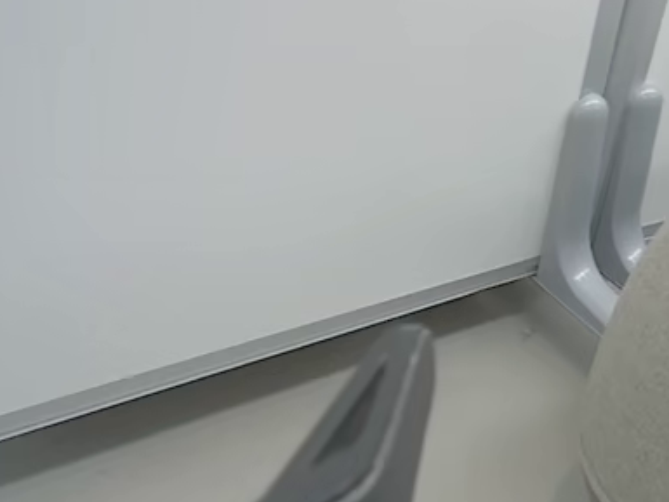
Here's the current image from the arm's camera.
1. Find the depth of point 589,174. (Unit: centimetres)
Somewhere near 70.2 cm.
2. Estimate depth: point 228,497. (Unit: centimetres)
Approximately 61.6 cm.
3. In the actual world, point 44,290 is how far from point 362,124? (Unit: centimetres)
Somewhere around 21.7 cm.
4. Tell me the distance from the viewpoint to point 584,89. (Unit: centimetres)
Roughly 67.3 cm from the viewpoint.
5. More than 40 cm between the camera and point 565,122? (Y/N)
Y
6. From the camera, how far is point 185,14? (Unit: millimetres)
That's 499 mm.
